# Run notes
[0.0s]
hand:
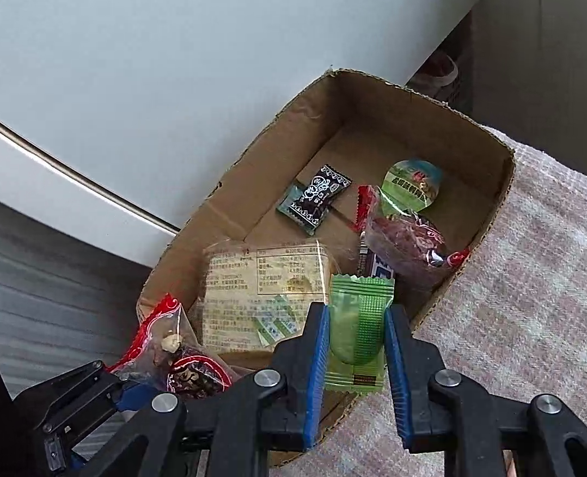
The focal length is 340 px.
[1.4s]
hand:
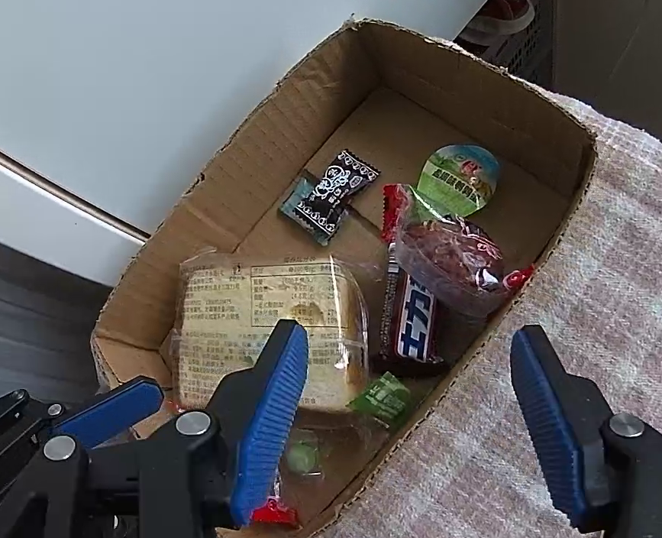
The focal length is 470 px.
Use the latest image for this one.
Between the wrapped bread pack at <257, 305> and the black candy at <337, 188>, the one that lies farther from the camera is the black candy.
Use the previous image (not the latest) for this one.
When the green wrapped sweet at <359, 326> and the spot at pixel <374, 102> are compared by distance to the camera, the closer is the green wrapped sweet at <359, 326>.
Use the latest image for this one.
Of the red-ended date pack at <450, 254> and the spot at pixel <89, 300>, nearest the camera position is the red-ended date pack at <450, 254>.
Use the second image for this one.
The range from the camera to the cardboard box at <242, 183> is 278 millimetres.
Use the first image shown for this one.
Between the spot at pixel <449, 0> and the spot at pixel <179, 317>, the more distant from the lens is the spot at pixel <449, 0>.
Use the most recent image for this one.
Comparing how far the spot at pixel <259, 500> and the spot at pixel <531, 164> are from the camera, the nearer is the spot at pixel <259, 500>.
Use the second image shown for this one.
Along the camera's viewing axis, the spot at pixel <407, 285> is 234 millimetres out.
